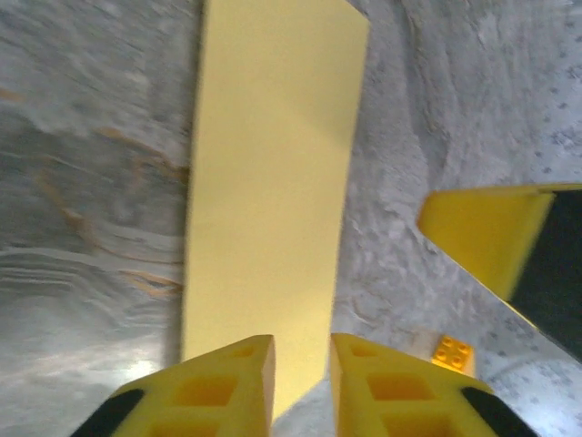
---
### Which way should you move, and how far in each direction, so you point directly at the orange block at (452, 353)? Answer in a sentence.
Correction is 16.0 cm to the right and 21.3 cm down.

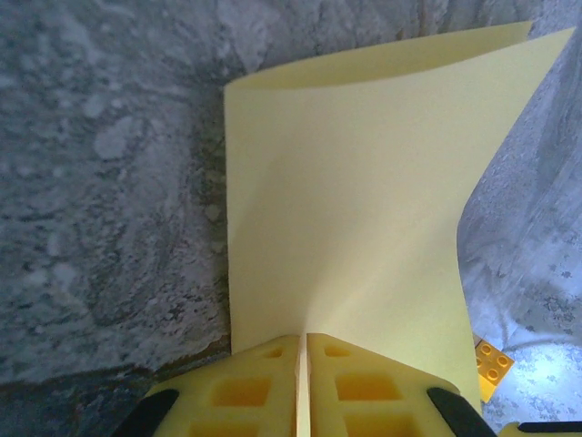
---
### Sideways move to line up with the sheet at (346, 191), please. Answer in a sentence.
It's 0.9 cm to the right.

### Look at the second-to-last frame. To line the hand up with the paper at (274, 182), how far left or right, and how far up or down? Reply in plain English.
1.1 cm to the left and 2.0 cm up, then it's aligned.

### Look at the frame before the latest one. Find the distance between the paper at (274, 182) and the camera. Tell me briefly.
15.2 cm.

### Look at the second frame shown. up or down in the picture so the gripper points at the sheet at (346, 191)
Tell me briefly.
Up, in its own frame.

